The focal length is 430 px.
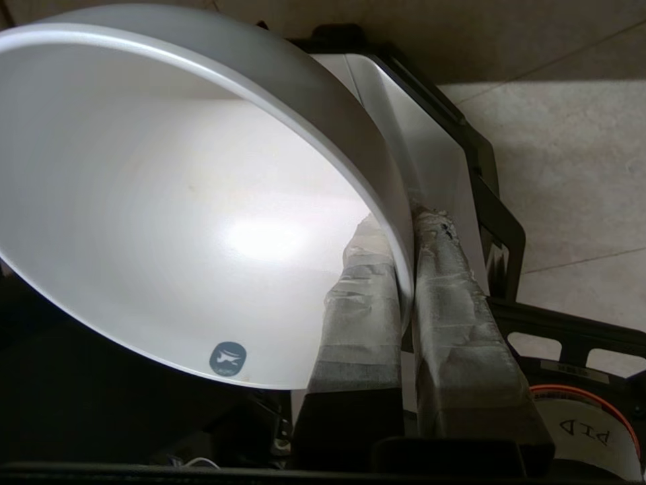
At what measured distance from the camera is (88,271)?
149 millimetres

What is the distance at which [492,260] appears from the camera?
23.04 inches

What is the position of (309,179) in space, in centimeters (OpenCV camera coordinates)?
(-0.4, -2.1, 14.6)

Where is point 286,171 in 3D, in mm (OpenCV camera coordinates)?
(-11, -24, 146)

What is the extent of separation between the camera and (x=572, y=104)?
618 mm

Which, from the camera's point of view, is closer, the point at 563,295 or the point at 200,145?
the point at 200,145

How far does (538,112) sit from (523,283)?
32.4 cm

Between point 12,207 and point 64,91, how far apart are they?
3.8 cm

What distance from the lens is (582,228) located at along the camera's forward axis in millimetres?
701

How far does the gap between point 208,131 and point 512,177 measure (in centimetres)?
68.3

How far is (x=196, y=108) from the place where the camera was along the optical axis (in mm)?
134

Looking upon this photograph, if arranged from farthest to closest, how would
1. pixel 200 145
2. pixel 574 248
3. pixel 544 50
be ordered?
pixel 574 248 → pixel 544 50 → pixel 200 145

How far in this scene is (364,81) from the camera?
468 millimetres

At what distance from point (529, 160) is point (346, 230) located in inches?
25.40

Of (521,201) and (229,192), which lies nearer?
(229,192)

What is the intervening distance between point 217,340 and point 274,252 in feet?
0.124

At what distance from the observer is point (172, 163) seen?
5.83 inches

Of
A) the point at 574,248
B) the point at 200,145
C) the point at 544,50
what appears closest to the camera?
the point at 200,145

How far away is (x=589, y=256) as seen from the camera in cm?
71.9

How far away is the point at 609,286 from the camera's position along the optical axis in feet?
2.384

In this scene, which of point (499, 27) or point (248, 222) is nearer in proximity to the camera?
point (248, 222)

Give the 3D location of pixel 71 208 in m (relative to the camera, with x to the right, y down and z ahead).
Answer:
(-0.077, -0.010, 0.142)

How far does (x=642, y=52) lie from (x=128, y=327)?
2.291 feet
